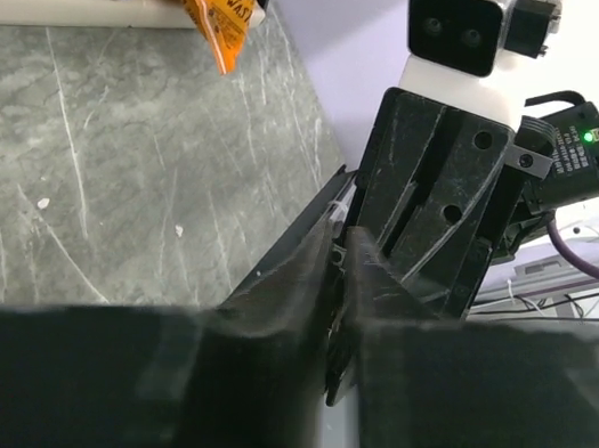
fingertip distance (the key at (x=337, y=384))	0.048 m
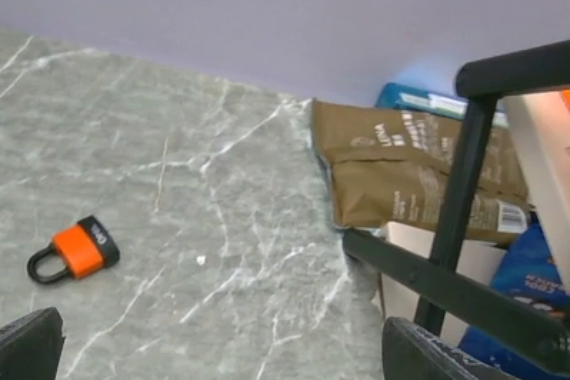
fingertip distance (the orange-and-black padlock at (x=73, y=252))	0.343 m
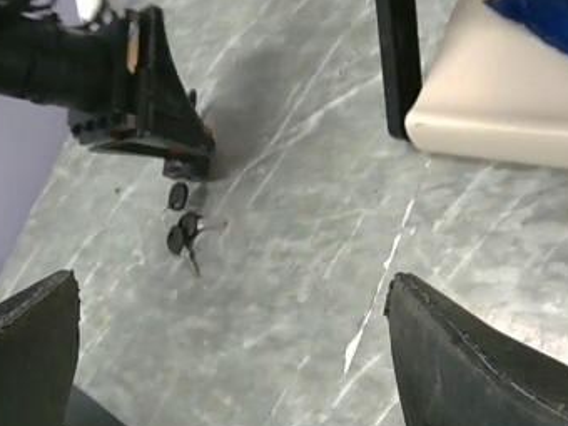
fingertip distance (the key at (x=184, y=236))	0.387 m
